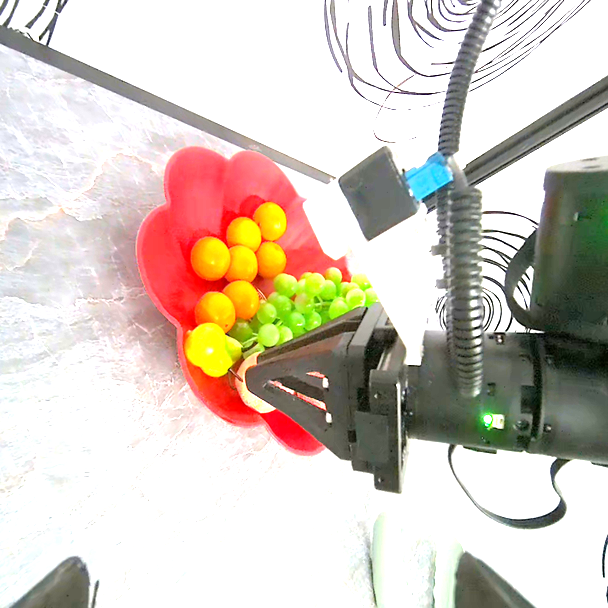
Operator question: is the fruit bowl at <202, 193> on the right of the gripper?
Nope
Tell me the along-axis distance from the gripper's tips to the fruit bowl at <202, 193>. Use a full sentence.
The approach depth from the fingertips to the fruit bowl at <202, 193> is about 0.287 m.
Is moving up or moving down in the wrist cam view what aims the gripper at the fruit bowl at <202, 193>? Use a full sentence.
For pointing at the fruit bowl at <202, 193>, the required shift in the wrist image is up.
